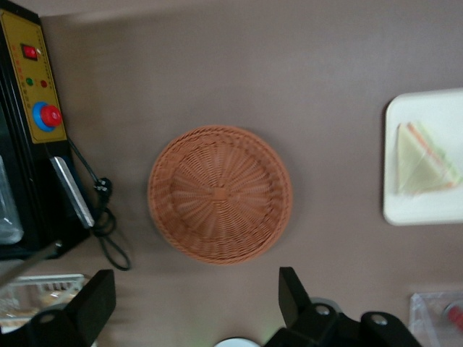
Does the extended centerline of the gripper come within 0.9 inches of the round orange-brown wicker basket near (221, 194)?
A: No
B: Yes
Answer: A: No
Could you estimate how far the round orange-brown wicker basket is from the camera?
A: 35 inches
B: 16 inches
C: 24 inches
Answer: C: 24 inches
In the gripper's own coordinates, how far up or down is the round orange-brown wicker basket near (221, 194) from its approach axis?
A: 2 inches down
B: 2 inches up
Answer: A: 2 inches down
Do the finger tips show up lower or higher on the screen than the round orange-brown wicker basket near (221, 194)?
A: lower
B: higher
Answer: A: lower
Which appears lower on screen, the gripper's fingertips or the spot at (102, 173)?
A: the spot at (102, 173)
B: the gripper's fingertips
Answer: B: the gripper's fingertips
